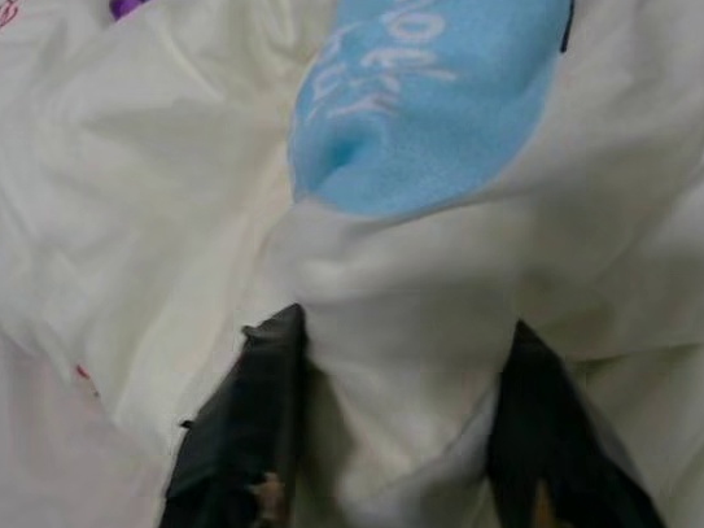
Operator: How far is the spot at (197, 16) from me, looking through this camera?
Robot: Around 7.8in.
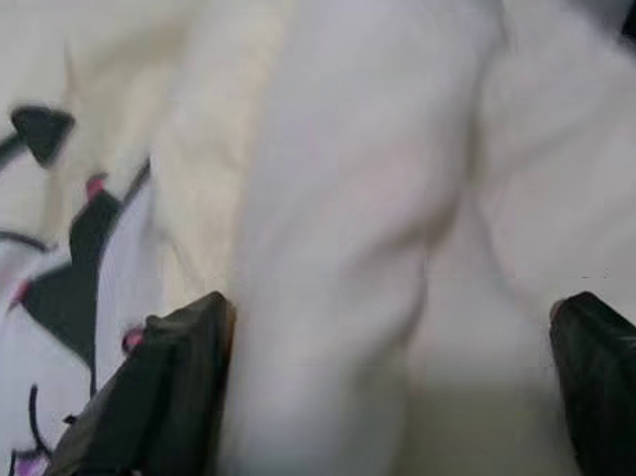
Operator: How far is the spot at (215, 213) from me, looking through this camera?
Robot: Around 4.9in.
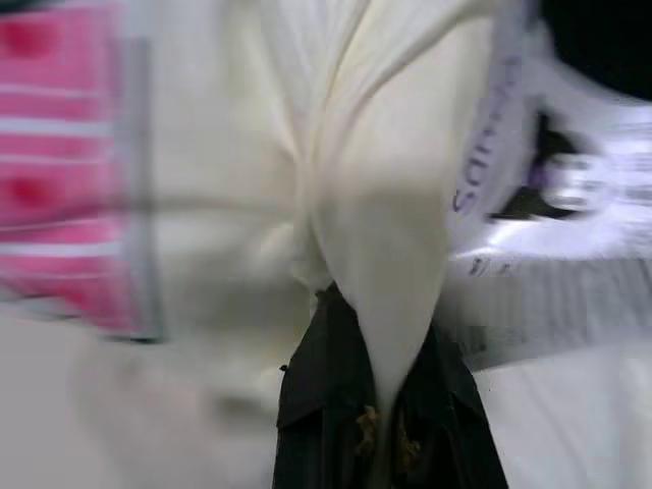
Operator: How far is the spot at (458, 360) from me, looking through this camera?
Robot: Around 2.8in.
